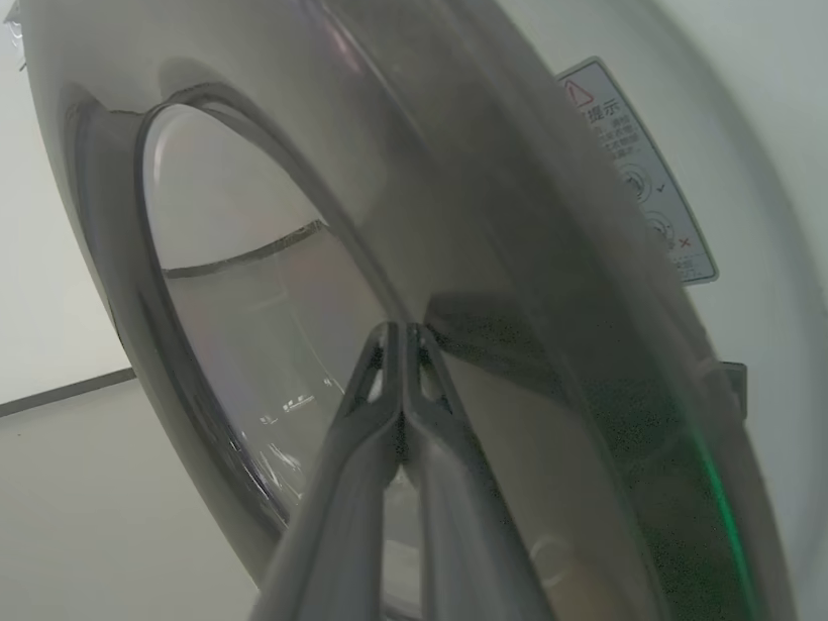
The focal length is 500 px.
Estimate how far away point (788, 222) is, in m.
0.143
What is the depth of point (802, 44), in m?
0.114
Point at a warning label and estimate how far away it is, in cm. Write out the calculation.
Pixel: (638, 167)
Edges: (578, 65), (711, 281)
Apparent size = √((711 - 578)² + (281 - 65)²) = 254 px
Real size ≈ 8.6 cm
Depth = focal length · real size / apparent size = 500 · 8.6 / 254 = 16.9 cm
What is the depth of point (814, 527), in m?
0.171
